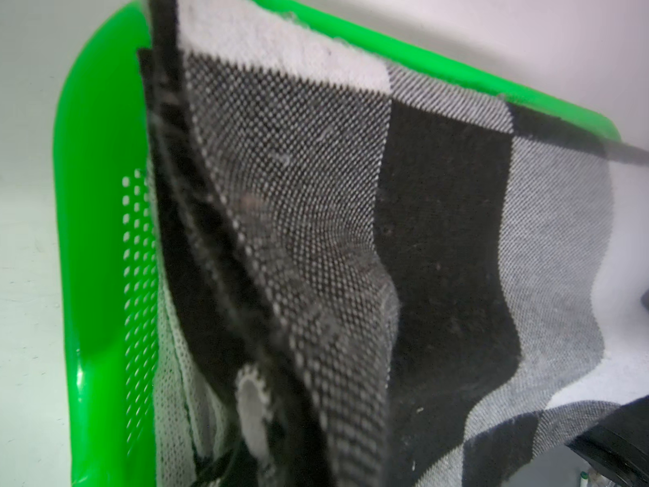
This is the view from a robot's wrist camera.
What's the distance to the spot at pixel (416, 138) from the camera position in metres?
0.106 metres

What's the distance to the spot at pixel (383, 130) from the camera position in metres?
0.096 metres

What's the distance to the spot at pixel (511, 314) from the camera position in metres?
0.151 metres

